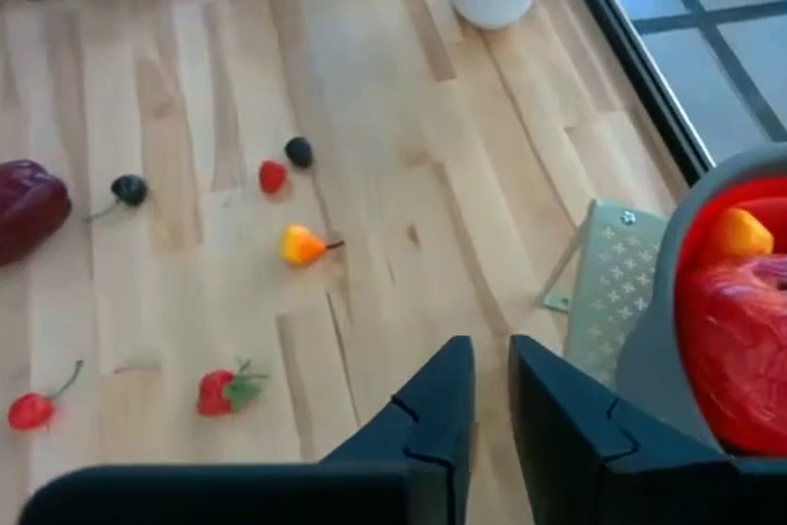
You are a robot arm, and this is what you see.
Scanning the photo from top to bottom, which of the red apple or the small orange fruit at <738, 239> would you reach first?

the small orange fruit

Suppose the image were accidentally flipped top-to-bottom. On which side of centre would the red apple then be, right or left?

right

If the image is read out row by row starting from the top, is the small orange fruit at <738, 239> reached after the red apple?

no

